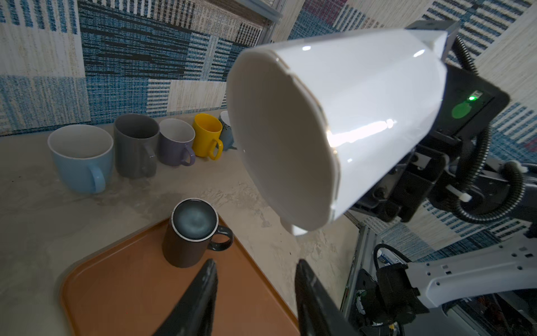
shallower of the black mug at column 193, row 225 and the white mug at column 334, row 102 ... The white mug
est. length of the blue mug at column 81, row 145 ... 11.8 cm
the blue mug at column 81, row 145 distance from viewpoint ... 35.6 cm
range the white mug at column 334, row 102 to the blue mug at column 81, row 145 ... 46.5 cm
